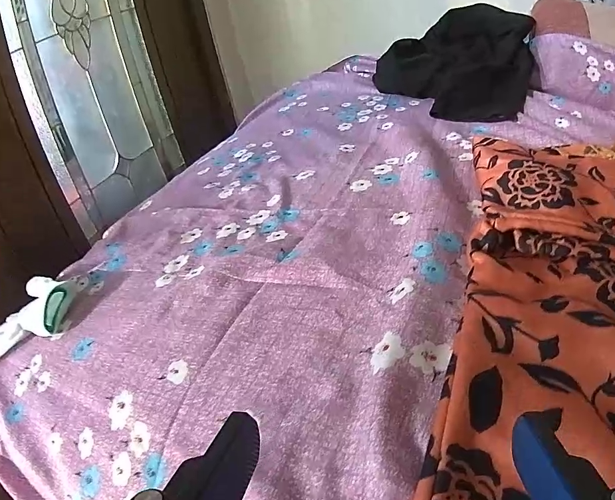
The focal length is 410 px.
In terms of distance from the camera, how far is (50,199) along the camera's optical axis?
722 millimetres

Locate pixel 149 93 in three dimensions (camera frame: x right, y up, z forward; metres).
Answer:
(-0.410, 0.403, 0.935)

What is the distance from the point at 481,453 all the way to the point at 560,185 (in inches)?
9.35

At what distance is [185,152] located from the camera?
1.068 meters

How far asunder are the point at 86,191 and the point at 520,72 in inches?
34.62

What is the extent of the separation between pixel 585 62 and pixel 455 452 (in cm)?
67.5

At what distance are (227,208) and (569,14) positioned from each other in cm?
67.3

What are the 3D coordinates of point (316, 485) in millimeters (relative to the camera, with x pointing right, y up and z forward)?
(1, -105, 162)

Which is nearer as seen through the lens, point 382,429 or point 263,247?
point 382,429

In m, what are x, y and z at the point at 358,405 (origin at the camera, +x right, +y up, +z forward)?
(0.024, -0.077, 0.190)

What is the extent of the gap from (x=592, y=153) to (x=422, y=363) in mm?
349

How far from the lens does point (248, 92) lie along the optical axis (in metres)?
1.226

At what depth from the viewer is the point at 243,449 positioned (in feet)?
0.311

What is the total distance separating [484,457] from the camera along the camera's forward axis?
141mm

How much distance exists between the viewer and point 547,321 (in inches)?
7.12

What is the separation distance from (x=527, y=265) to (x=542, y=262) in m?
0.014

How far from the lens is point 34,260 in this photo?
698 millimetres

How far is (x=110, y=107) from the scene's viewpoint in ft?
2.767

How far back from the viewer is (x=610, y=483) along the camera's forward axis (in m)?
0.106

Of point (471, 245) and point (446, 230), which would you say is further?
point (446, 230)

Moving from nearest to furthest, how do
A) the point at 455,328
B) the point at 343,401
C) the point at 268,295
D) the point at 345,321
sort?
the point at 343,401 → the point at 455,328 → the point at 345,321 → the point at 268,295

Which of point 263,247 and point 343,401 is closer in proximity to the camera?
point 343,401

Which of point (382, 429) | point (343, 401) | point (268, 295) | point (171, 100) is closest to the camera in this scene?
point (382, 429)
